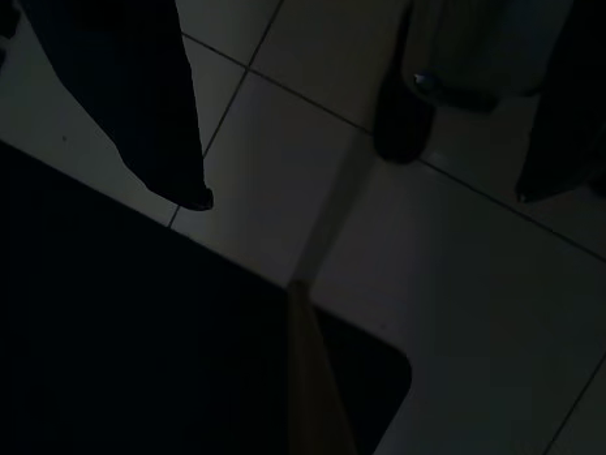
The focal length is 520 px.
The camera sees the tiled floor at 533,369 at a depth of 65.4 cm.
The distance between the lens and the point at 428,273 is 65.9 cm.
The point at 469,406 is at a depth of 66.8 cm.
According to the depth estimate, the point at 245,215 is 68.4 cm from the camera.
